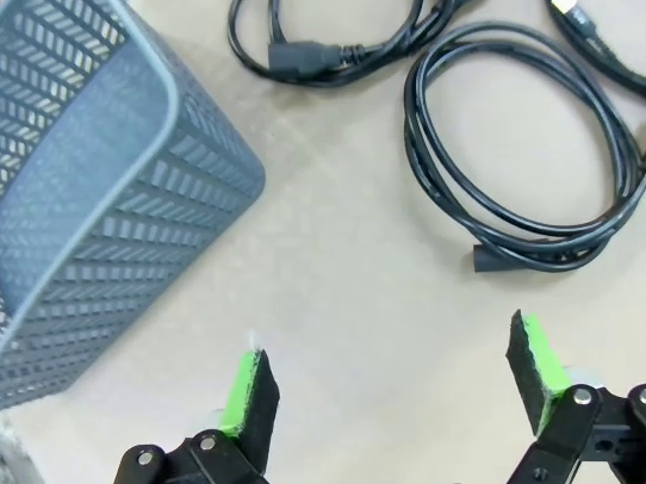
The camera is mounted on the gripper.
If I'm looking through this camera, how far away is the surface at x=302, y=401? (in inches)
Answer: 10.6 in.
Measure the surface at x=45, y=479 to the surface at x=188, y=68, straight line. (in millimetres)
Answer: 412 mm.
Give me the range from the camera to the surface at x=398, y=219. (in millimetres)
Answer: 263 mm.
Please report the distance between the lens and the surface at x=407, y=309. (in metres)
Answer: 0.258 m.
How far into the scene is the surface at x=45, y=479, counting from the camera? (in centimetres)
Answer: 32.1 cm.
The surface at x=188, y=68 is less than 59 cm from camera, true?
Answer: Yep.
